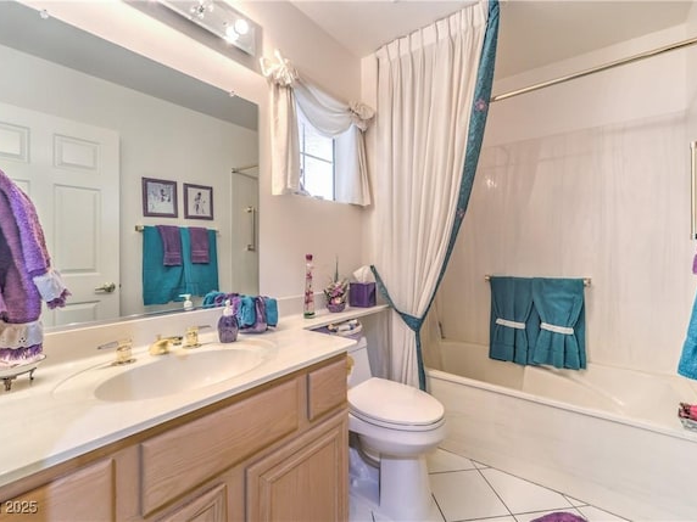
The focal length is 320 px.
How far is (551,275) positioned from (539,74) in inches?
56.6

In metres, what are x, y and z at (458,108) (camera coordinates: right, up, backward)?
(0.58, 0.80, -1.68)

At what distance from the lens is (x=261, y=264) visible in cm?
157

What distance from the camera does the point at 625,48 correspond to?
1965 mm

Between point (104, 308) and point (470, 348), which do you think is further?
point (470, 348)

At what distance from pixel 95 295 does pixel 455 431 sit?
1.88 m

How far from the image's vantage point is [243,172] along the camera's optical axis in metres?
1.49

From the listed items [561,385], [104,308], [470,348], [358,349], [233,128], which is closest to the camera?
[104,308]

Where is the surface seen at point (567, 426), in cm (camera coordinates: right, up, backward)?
(108, -82, -156)

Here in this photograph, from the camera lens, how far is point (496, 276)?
94.4 inches

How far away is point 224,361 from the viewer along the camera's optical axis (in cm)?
114

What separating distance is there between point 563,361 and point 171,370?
7.33 feet

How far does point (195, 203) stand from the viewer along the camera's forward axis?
134 centimetres

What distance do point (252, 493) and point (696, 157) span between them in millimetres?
2002

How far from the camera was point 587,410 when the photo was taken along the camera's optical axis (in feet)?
4.98

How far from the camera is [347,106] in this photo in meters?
1.95

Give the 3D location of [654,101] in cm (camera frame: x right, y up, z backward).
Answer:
(186, 97, -190)

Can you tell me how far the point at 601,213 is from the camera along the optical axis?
2055mm

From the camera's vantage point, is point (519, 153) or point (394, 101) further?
point (519, 153)

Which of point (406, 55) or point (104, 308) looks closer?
point (104, 308)

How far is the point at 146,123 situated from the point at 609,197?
2562mm

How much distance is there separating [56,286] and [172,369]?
418mm

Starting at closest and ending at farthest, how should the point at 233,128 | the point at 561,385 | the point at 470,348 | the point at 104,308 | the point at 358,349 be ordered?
1. the point at 104,308
2. the point at 233,128
3. the point at 358,349
4. the point at 561,385
5. the point at 470,348
